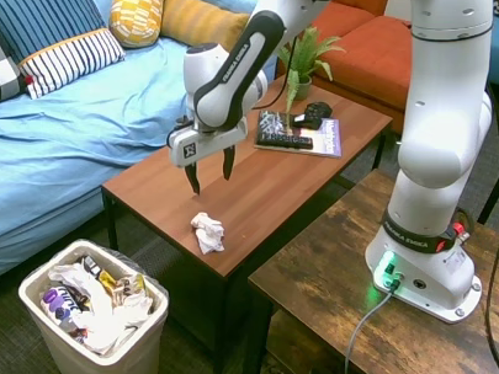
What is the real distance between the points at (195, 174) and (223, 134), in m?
0.11
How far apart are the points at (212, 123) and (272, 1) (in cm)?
24.5
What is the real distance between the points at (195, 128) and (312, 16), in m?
0.36
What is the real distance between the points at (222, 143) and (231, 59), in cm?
30.3
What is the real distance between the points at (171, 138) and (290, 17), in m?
0.38
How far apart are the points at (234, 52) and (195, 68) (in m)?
0.16
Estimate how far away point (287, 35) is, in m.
0.82
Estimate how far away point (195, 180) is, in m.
1.12
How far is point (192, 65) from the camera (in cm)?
98.8
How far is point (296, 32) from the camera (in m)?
0.83
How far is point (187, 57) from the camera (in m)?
0.99
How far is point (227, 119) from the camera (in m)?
0.90
